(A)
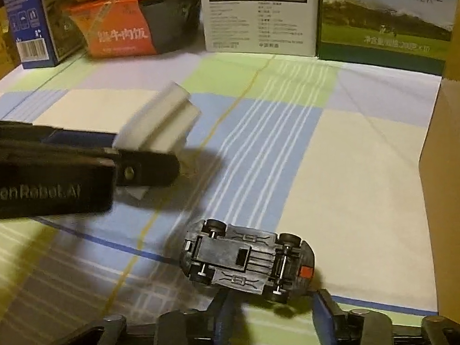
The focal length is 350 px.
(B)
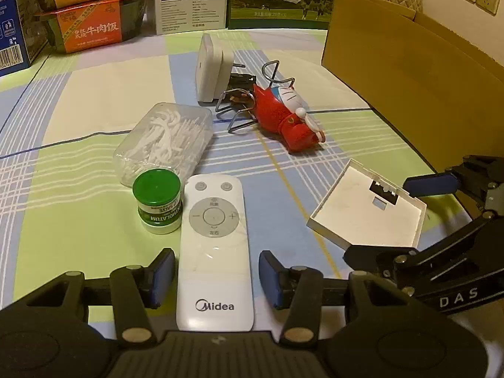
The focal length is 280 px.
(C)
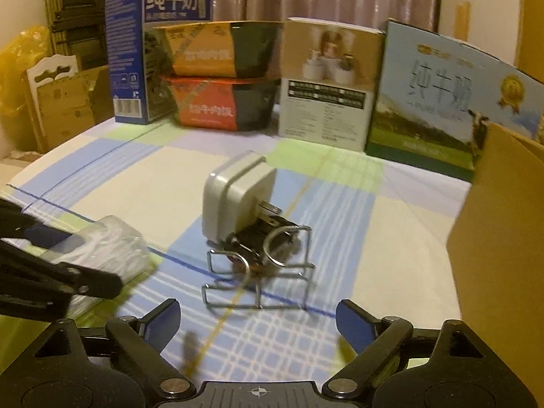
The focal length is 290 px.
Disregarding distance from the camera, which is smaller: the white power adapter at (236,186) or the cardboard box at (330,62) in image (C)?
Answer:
The white power adapter
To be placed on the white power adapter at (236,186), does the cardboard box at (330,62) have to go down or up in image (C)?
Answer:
Down
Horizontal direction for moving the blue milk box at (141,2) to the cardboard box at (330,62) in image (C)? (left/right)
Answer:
Right
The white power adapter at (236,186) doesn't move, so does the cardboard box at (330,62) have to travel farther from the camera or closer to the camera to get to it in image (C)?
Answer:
Closer
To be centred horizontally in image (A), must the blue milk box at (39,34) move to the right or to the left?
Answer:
Right
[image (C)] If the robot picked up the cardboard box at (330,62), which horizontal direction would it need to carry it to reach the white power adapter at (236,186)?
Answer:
Left
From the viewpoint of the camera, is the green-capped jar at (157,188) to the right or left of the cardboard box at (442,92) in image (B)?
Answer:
Left
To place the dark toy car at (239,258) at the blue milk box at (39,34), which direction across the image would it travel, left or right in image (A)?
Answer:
Left
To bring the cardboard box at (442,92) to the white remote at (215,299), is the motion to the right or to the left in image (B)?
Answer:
Left
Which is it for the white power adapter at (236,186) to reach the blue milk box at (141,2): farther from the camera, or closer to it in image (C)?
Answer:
Farther
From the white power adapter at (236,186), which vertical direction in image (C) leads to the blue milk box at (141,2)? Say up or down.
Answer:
Up
